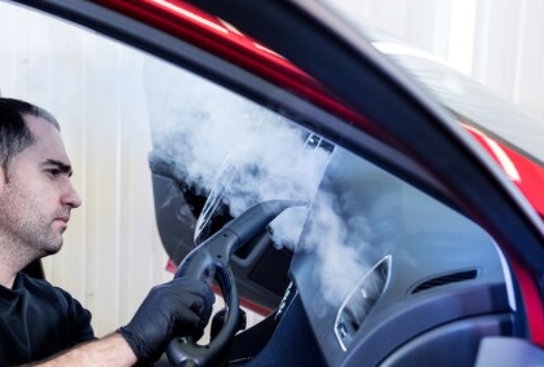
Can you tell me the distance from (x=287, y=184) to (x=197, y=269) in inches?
14.7

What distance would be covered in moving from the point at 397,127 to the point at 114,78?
7.27 ft

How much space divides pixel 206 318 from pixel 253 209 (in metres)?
0.27

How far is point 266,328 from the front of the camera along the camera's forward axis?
156 cm

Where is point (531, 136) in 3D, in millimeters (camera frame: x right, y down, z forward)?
(402, -73, 1093)

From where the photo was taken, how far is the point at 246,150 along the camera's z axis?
181 centimetres

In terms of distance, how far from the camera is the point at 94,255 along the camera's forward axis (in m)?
2.77

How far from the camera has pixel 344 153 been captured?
1.17 m

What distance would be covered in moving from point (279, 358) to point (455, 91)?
57cm

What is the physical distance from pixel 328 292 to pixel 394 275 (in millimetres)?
165

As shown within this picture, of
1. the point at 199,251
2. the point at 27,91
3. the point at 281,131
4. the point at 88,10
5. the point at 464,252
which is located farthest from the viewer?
the point at 27,91

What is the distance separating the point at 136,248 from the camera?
278 cm

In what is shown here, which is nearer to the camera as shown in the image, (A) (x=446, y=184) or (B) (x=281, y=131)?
(A) (x=446, y=184)

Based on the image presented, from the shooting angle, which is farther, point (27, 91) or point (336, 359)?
point (27, 91)

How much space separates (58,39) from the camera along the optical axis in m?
2.61

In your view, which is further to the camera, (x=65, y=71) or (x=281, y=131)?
(x=65, y=71)

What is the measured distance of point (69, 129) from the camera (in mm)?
2724

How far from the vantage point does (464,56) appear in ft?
11.1

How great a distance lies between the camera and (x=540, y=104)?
360 cm

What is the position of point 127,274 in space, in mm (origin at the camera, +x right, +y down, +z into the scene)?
(-582, 367, 2807)

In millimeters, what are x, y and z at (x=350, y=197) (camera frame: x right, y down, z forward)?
(126, 22, 1123)

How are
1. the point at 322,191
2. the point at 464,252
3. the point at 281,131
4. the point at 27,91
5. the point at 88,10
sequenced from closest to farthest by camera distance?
the point at 88,10 < the point at 464,252 < the point at 322,191 < the point at 281,131 < the point at 27,91

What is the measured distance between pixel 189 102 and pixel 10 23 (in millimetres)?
840
